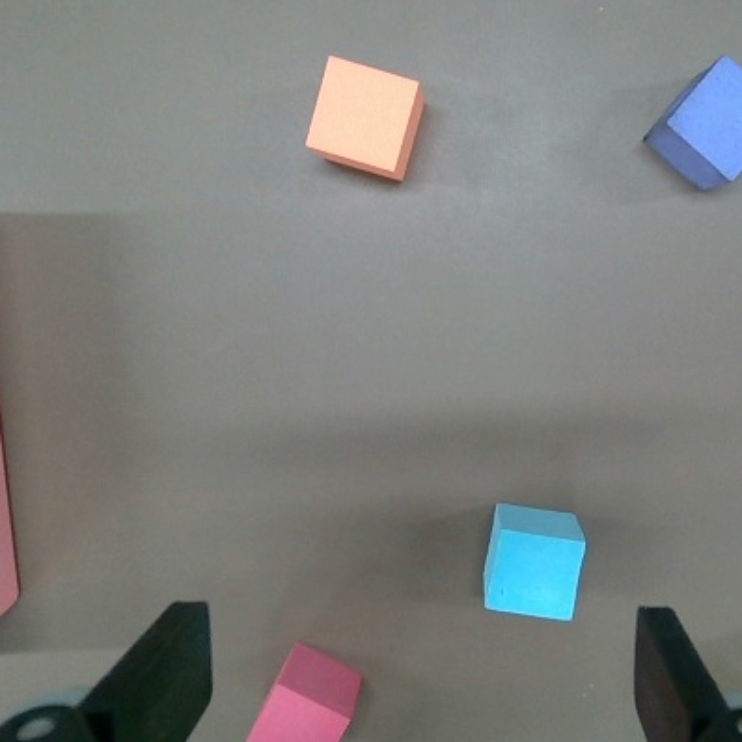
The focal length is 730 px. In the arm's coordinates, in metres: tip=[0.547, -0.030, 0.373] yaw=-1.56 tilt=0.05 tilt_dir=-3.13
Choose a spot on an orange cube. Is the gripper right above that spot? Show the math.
Orange cube: pixel (368, 109)
Spot straight below the gripper: (458, 364)
Gap right in the picture: about -0.052 m
Gap up in the picture: about 0.174 m
Picture right, in the arm's axes = (cos(yaw), sin(yaw)) = (cos(-1.56), sin(-1.56)) = (0.011, -1.000)
Picture up, in the arm's axes = (-sin(yaw), cos(yaw)) = (1.000, 0.011)
Move = gap right * picture right + gap up * picture up = -0.052 * (0.011, -1.000) + 0.174 * (1.000, 0.011) = (0.173, 0.054) m
Target = tip + move = (0.547, -0.030) + (0.173, 0.054) = (0.720, 0.024) m
Length of the move = sqrt(0.173^2 + 0.054^2) = 0.181 m
Lined up (within 0.02 m)? 0.181 >= 0.02, so no
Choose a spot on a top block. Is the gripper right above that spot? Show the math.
Top block: pixel (720, 122)
Spot straight below the gripper: (458, 364)
Gap right in the picture: about 0.173 m
Gap up in the picture: about 0.162 m
Picture right, in the arm's axes = (cos(yaw), sin(yaw)) = (cos(-1.56), sin(-1.56)) = (0.011, -1.000)
Picture up, in the arm's axes = (-sin(yaw), cos(yaw)) = (1.000, 0.011)
Move = gap right * picture right + gap up * picture up = 0.173 * (0.011, -1.000) + 0.162 * (1.000, 0.011) = (0.164, -0.171) m
Target = tip + move = (0.547, -0.030) + (0.164, -0.171) = (0.711, -0.201) m
Length of the move = sqrt(0.164^2 + (-0.171)^2) = 0.237 m
Lined up (within 0.02 m)? 0.237 >= 0.02, so no
